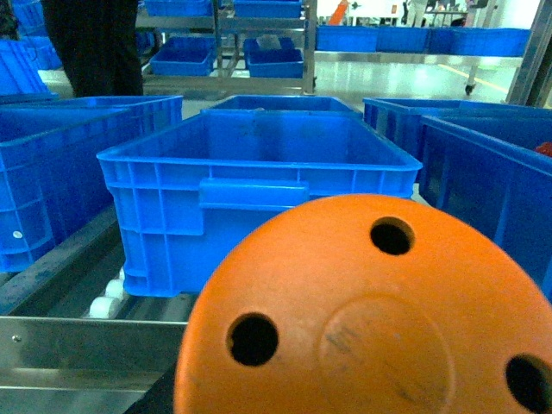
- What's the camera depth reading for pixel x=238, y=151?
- Roughly 29.0 inches
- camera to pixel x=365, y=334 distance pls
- Roughly 2.5 inches
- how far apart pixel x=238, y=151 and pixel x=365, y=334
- Roughly 27.5 inches
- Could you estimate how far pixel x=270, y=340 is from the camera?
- Roughly 2.7 inches
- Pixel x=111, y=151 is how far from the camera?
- Roughly 14.2 inches
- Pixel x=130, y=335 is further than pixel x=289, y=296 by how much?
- Roughly 10.8 inches
